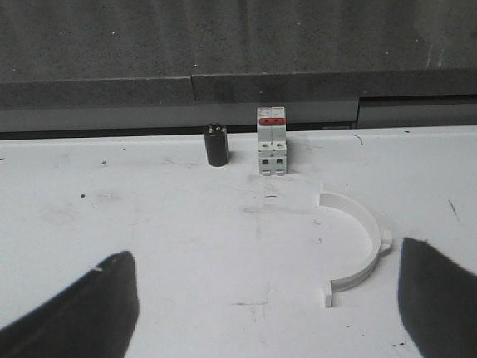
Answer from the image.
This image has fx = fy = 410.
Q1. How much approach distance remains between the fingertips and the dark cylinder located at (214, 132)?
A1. Approximately 0.396 m.

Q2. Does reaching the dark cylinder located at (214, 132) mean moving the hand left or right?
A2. Left.

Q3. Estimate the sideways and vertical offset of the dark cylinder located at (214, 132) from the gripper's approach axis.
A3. Left 0.067 m; down 0.066 m.

